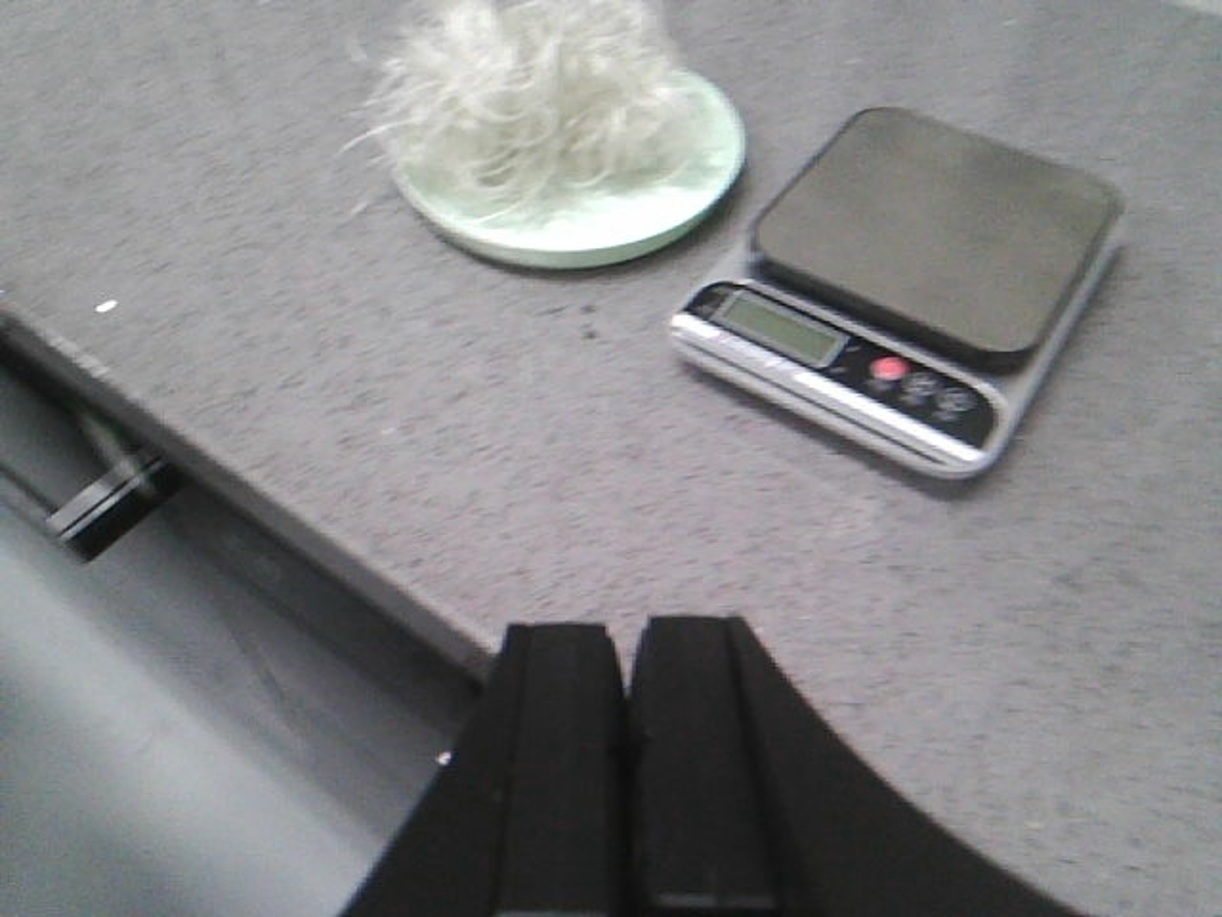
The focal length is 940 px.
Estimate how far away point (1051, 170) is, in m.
0.458
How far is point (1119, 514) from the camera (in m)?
0.377
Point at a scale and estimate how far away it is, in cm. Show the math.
Location: (902, 297)
Opposite edges: (767, 207), (1056, 351)
Span in pixels = sqrt((1056 - 767)^2 + (351 - 207)^2) = 323 px
True span ≈ 14.1 cm
Depth = focal length * true span / span in pixels = 940 * 14.1 / 323 = 41.0 cm
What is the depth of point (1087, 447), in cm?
39.8
